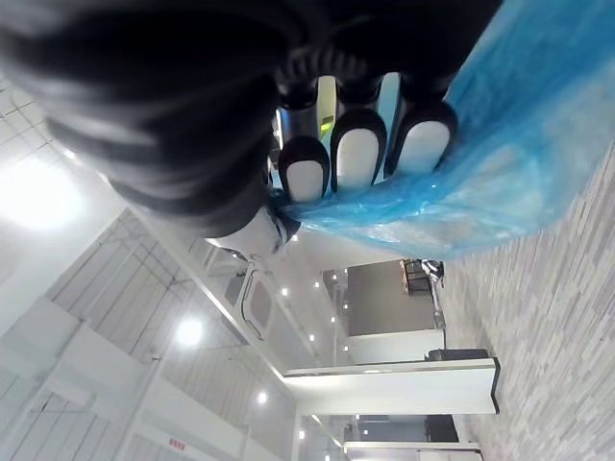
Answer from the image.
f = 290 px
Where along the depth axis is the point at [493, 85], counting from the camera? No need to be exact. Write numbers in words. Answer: Ten centimetres.
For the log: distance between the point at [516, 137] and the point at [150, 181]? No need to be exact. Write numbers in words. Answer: Eleven centimetres.
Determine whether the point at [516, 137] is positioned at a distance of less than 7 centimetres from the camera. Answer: No.
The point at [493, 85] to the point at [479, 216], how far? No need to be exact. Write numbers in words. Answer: Five centimetres.
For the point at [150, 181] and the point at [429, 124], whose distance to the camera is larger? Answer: The point at [429, 124].
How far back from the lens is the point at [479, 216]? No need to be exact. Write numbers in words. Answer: Twelve centimetres.
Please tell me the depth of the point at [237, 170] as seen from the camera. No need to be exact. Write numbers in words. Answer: Seven centimetres.
